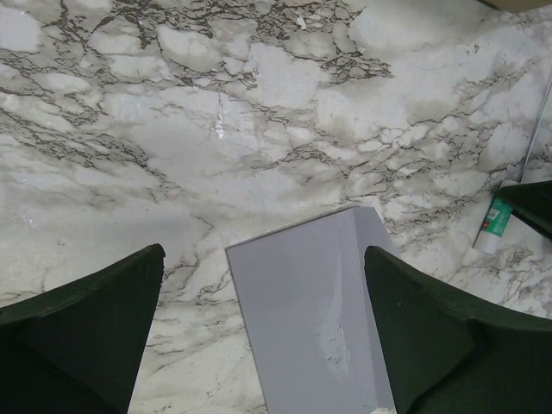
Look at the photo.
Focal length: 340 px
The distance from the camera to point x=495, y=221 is 0.36 m.
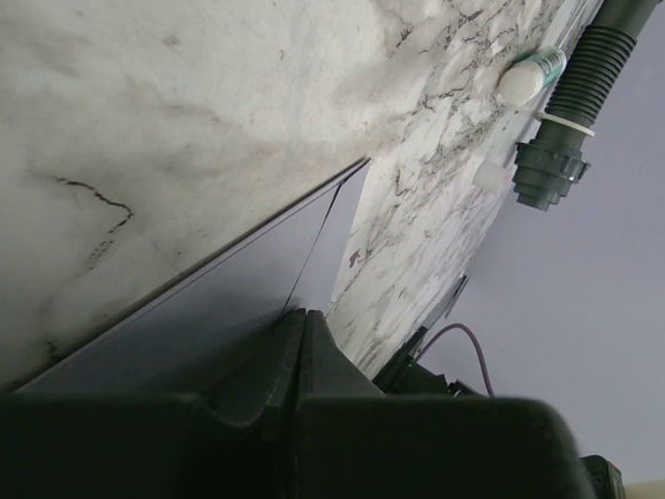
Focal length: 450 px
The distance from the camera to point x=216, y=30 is 0.06 m.
